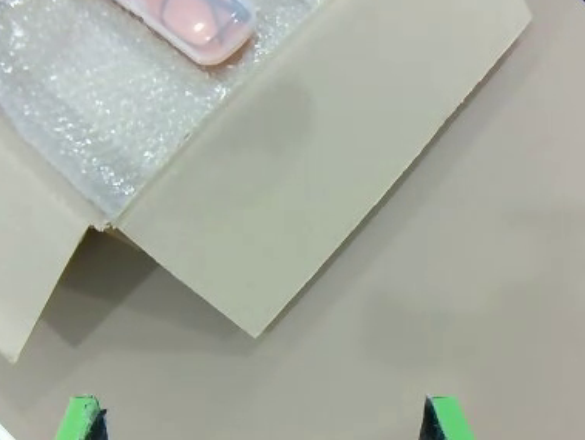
The cardboard box at (275, 218): less than 0.83 m from camera? Write 1 for yes and 0 for no. 1
How far is pixel (456, 147) from me, looking through this camera? 0.414 m.
The bare worktop at (551, 196) and pixel (278, 71): which is further from the camera? The bare worktop at (551, 196).
More than 0.24 m between the camera and pixel (258, 210)? Write 1 for yes and 0 for no. 1
distance camera pixel (561, 340) 0.393 m.
Distance from camera to pixel (341, 399): does it exceed 0.67 m? Write 1 for yes and 0 for no. 0
From the camera, how far is pixel (170, 107)? 0.404 m.
